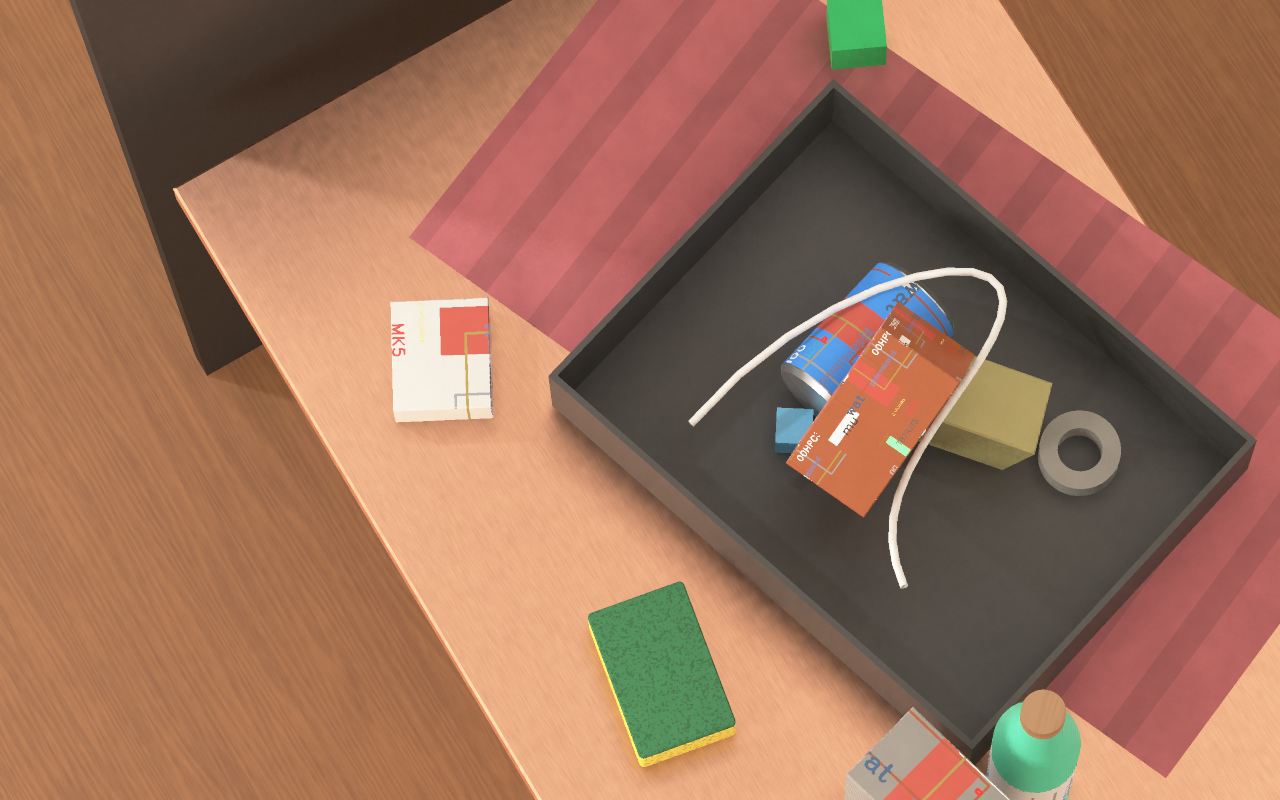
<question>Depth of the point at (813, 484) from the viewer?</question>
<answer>3.82m</answer>
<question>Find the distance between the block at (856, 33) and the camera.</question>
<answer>3.88m</answer>
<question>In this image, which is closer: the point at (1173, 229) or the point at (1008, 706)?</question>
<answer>the point at (1008, 706)</answer>
